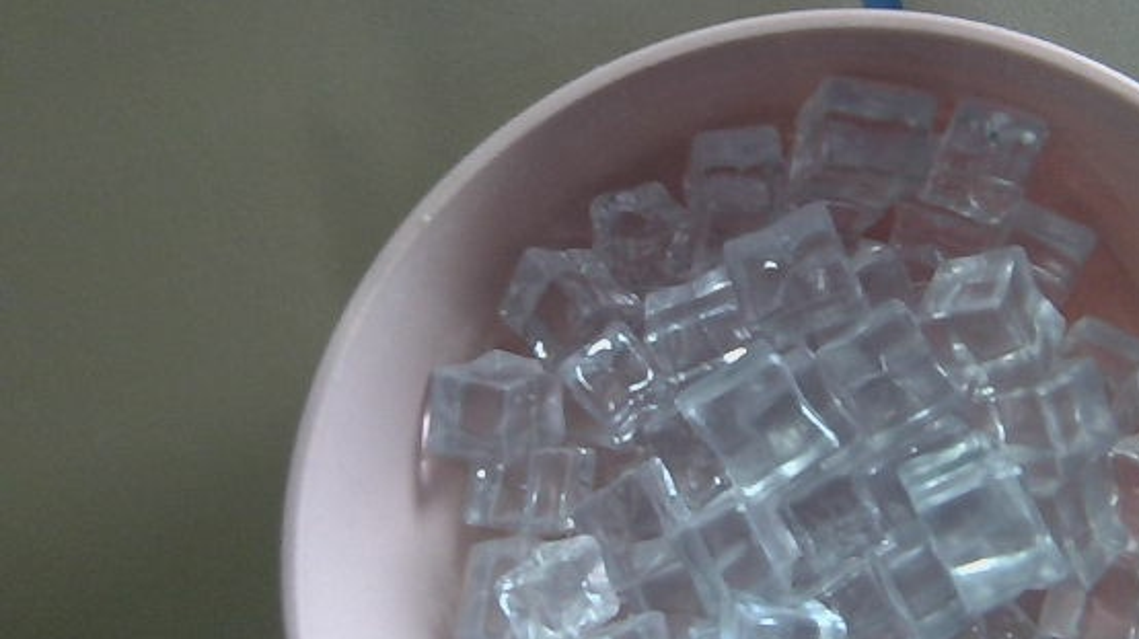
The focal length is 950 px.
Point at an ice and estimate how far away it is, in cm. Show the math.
Location: (496, 405)
Edges: (428, 413), (559, 397)
Size in the image = √((559 − 428)² + (413 − 397)²) = 132 px
Physical size ≈ 2.9 cm
Distance from the camera = focal length × physical size ÷ size in the image = 950 × 2.9 ÷ 132 = 20.9 cm
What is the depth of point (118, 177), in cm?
27.6
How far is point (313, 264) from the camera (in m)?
0.274
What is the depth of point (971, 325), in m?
0.202
